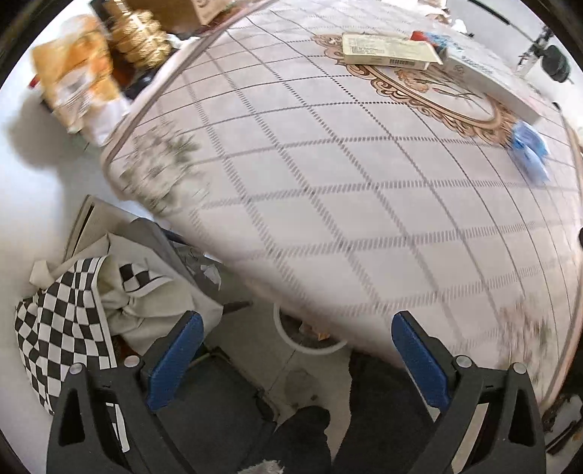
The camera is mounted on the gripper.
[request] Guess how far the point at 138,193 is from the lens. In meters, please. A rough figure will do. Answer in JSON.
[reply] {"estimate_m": 0.20}
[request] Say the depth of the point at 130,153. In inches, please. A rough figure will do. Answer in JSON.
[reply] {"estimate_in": 8}
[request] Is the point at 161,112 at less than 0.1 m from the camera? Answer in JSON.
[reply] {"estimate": false}
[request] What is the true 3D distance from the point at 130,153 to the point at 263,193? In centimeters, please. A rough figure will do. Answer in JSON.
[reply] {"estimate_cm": 18}
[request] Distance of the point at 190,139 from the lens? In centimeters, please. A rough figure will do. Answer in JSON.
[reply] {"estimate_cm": 20}
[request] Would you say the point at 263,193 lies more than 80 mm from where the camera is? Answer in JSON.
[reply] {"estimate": true}
